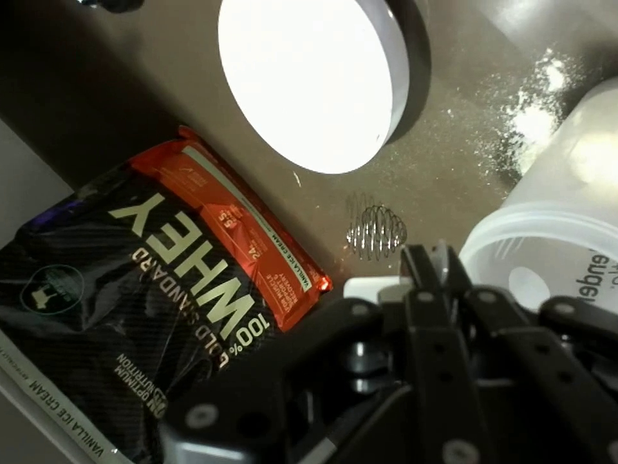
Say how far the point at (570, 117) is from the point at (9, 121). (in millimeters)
About 709mm, straight-line.
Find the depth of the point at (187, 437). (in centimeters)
Depth: 8.2cm.
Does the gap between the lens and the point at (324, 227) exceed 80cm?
no
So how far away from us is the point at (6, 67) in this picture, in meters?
I'd say 0.725m.
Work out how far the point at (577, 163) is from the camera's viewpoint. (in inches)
It's 8.1in away.
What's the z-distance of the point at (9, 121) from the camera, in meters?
It's roughly 0.690m from the lens.
